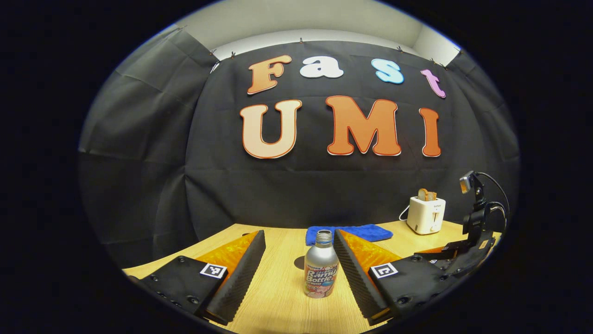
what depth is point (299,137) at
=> approximately 58.0 cm
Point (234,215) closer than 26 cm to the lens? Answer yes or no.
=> no
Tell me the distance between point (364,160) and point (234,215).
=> approximately 64.7 cm
